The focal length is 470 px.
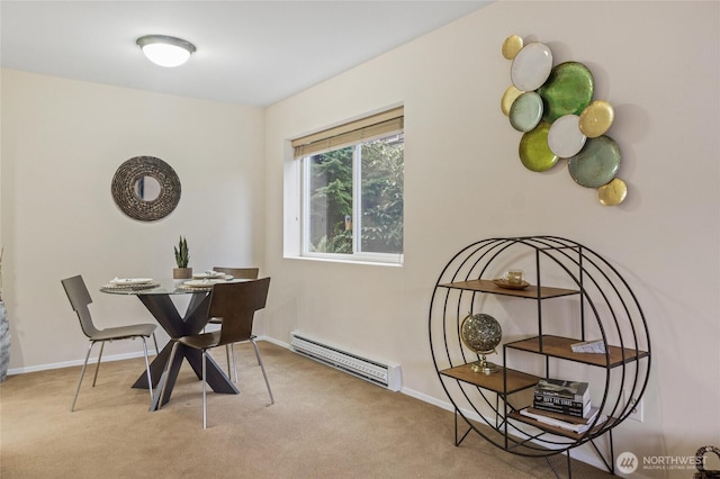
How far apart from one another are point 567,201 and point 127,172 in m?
3.44

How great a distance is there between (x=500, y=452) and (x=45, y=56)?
12.4ft

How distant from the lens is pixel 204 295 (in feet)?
10.3

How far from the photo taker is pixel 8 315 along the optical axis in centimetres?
354

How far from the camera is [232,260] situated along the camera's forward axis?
4551 mm

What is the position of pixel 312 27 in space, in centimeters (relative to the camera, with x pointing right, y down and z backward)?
(-28, -126, -281)

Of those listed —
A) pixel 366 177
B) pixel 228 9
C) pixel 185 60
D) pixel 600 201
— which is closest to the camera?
pixel 600 201

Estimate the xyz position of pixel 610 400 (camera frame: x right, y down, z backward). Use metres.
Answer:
(1.10, 0.71, -2.07)

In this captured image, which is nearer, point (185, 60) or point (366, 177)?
point (185, 60)

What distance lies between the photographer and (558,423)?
1.91m

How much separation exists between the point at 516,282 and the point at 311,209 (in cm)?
260

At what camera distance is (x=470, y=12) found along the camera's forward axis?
8.60 feet

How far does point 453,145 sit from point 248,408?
1969 mm

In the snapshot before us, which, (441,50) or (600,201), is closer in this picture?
(600,201)

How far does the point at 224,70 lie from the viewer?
357 centimetres

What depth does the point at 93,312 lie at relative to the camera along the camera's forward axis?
3863 mm

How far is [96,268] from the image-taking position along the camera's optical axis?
3.85 m

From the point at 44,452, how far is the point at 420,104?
274cm

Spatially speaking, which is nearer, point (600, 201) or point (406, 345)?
point (600, 201)

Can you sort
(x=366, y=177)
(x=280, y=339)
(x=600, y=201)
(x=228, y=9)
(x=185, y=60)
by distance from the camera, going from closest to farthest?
(x=600, y=201) → (x=228, y=9) → (x=185, y=60) → (x=366, y=177) → (x=280, y=339)

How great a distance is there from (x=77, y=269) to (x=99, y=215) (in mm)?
464

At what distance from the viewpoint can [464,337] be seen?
2.33m

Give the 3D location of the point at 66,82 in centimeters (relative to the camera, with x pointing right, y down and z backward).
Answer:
(-232, -124, -373)
